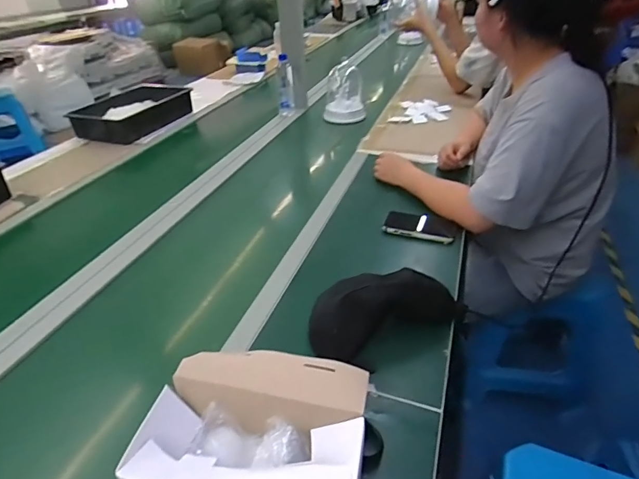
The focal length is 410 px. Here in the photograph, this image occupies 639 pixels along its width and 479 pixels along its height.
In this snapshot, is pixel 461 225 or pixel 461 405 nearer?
pixel 461 225

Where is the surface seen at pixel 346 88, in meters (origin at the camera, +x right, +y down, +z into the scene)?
(0.099, -0.554, 1.540)

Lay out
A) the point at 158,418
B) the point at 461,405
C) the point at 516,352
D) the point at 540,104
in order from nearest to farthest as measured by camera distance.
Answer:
the point at 158,418
the point at 540,104
the point at 461,405
the point at 516,352

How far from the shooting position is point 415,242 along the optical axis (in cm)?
88.9

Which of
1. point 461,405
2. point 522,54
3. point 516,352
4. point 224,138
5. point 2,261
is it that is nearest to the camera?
point 522,54

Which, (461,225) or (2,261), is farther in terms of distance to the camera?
(2,261)

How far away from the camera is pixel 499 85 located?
1.141 metres

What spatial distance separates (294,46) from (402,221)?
878 mm

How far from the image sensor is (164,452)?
1.429 ft

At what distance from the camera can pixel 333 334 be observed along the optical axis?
61.4cm

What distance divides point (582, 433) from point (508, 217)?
79.2 centimetres

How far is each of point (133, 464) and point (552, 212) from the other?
0.946 metres

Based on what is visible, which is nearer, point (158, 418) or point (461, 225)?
point (158, 418)

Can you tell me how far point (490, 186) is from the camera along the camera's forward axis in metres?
0.876

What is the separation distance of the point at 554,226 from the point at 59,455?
1529mm

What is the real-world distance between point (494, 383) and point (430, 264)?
0.714 meters

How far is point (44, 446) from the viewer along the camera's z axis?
1.182m

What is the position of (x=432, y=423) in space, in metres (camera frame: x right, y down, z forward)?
(0.149, 0.246, 0.548)

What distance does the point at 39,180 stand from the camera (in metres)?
1.197

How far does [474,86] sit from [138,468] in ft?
5.522

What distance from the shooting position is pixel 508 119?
35.37 inches

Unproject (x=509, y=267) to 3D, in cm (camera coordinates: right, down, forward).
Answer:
(48.7, 7.2, 107.7)

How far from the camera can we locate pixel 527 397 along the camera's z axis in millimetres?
1324
